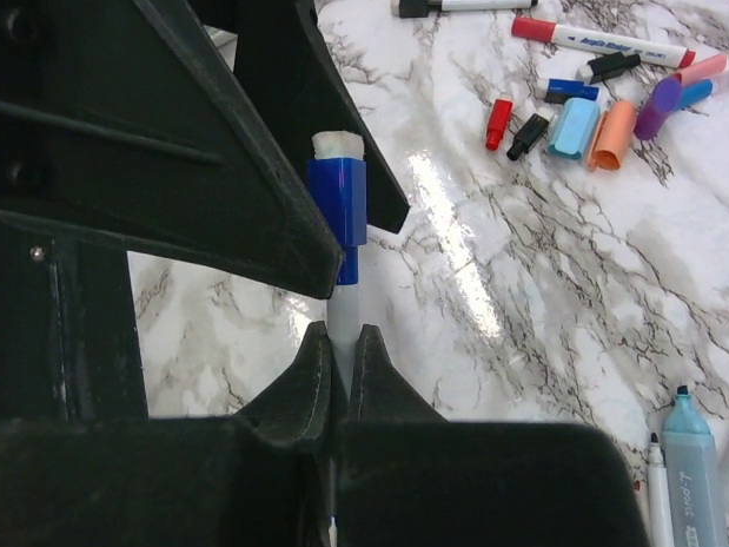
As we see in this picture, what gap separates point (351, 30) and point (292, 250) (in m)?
0.340

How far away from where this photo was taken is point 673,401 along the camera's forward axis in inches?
10.16

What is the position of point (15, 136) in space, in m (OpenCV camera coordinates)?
(-0.075, -0.029, 0.099)

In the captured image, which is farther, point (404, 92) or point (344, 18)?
point (344, 18)

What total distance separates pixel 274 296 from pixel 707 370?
10.63 inches

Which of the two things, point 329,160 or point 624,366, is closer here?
point 329,160

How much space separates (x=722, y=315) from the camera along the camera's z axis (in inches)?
10.43

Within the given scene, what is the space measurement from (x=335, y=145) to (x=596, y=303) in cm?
22.6

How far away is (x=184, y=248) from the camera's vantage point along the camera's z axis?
102 mm

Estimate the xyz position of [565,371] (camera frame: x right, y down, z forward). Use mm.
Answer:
(121, 59, 274)

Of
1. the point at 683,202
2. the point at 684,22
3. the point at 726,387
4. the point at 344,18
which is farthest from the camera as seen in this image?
the point at 344,18

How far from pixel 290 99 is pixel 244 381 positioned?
0.677 feet

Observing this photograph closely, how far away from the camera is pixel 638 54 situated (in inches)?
12.14

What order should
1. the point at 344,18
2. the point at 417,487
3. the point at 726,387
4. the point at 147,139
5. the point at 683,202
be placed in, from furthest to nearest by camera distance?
1. the point at 344,18
2. the point at 683,202
3. the point at 726,387
4. the point at 147,139
5. the point at 417,487

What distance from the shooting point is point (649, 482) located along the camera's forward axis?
247 mm

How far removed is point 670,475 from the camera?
9.48 inches

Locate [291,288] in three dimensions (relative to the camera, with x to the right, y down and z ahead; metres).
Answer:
(-0.016, 0.003, 0.102)

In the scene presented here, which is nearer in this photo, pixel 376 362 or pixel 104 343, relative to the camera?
pixel 376 362

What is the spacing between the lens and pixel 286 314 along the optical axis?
0.320 metres

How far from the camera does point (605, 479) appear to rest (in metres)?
0.031

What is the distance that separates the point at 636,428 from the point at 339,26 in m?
0.361

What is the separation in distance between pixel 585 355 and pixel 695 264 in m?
0.087

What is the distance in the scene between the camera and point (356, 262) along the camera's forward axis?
0.125 meters
